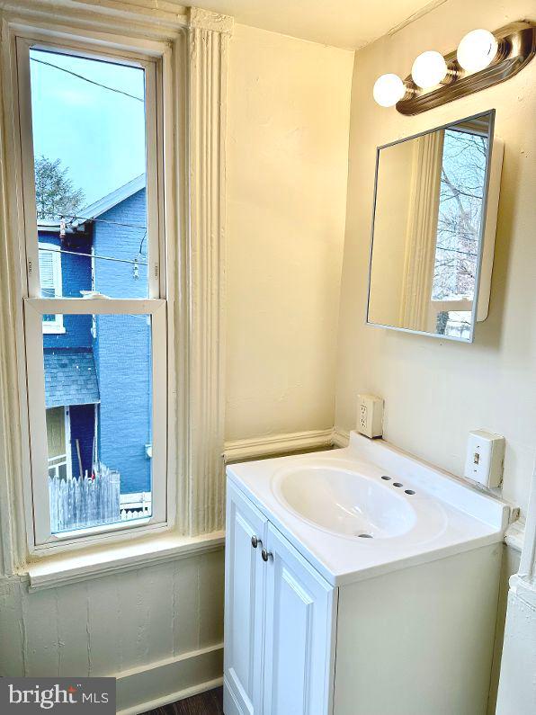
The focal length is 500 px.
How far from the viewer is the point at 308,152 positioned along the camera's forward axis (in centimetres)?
169

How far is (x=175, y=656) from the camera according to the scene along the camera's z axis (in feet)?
5.63

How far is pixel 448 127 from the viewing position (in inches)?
49.6

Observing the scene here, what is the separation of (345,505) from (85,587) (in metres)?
0.85

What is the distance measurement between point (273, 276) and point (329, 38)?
0.77 m

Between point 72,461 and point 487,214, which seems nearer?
point 487,214

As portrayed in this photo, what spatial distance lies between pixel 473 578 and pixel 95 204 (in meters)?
1.43

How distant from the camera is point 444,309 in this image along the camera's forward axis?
1290 mm

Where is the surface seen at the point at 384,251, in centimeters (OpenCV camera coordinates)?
(36, -32, 153)

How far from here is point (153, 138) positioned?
60.5 inches

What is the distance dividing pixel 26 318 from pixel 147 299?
0.35 metres

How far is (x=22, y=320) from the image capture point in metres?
1.43

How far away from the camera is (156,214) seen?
1.57 meters

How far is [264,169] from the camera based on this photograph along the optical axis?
1.63m

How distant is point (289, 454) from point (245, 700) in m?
0.76

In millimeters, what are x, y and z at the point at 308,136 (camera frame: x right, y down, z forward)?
(137, -743, 1676)

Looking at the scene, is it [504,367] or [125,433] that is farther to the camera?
[125,433]

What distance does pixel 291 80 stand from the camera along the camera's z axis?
1619 millimetres

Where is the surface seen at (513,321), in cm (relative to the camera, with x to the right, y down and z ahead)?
(58, -8, 117)

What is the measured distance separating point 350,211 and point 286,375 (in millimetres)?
617

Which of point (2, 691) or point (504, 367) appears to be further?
point (2, 691)
